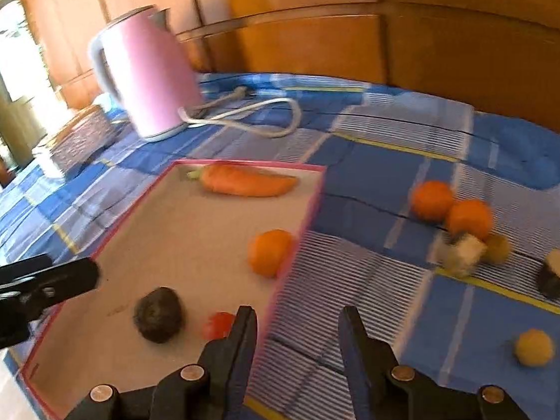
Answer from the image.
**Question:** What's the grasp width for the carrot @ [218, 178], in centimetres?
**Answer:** 3.2

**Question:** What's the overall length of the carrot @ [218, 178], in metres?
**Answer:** 0.104

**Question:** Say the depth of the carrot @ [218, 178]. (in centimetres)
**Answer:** 31.4

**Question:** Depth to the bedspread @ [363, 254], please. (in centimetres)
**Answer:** 25.1

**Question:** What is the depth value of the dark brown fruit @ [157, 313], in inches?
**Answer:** 8.1

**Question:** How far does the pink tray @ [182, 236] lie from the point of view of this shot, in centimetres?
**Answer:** 29.3

